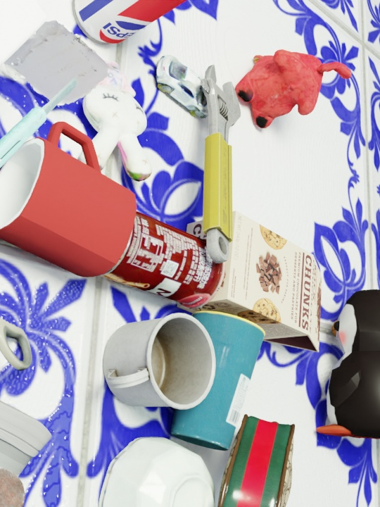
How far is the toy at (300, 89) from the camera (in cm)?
79.5
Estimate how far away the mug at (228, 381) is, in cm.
64.0
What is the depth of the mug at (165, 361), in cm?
58.3
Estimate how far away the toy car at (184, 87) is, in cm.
72.2
